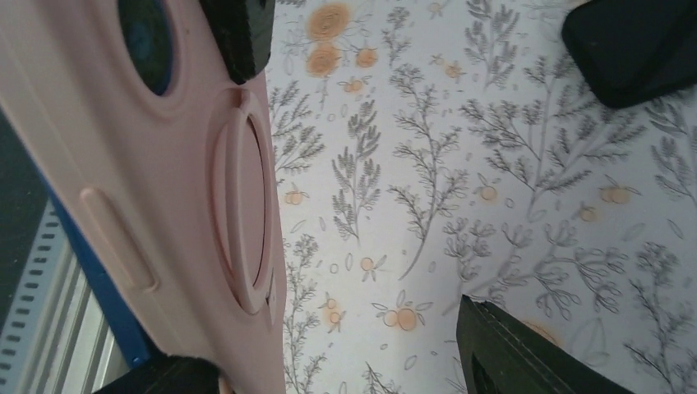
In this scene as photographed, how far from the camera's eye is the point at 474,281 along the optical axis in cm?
20.9

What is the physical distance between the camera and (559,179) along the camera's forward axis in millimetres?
211

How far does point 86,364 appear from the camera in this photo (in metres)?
0.273

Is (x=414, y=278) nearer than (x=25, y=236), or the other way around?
(x=414, y=278)

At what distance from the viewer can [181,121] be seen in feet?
0.178

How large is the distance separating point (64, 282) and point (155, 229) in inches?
13.53

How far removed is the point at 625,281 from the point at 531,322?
0.173 feet

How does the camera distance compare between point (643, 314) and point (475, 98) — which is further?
point (475, 98)

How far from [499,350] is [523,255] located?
15.7 centimetres

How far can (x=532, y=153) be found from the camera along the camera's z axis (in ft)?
0.725

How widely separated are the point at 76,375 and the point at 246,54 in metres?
0.321

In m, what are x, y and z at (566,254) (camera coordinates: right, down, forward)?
(0.123, 0.031, 0.199)

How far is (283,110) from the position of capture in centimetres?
29.2

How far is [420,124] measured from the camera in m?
0.250

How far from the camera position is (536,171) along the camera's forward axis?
0.217m

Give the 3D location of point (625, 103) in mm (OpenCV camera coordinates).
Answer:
(165, -58, 208)

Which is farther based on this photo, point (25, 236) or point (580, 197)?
point (25, 236)

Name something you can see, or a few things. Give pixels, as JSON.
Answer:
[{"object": "raised ring", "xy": [242, 198]}]
